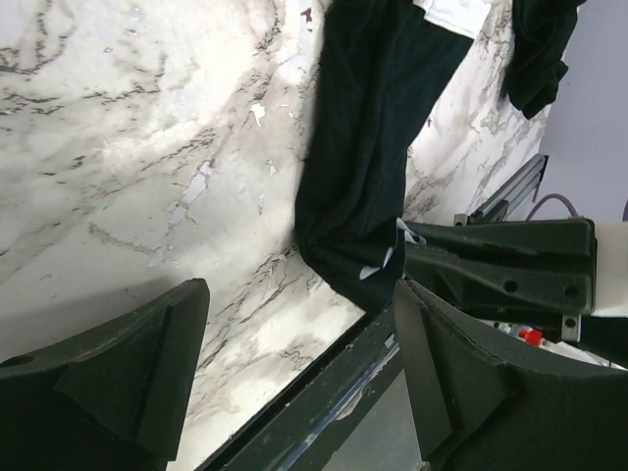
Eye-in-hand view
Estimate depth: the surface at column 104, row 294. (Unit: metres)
0.132 metres or so.
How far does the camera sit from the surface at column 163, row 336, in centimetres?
The surface at column 163, row 336 sits about 10.5 centimetres away.
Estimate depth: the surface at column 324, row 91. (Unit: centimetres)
The depth is 18.0 centimetres.
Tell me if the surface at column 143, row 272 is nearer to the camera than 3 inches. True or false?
False
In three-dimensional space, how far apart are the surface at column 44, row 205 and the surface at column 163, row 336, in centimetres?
I'd say 5.1 centimetres.
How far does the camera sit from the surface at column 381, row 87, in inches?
Roughly 7.3 inches from the viewpoint.
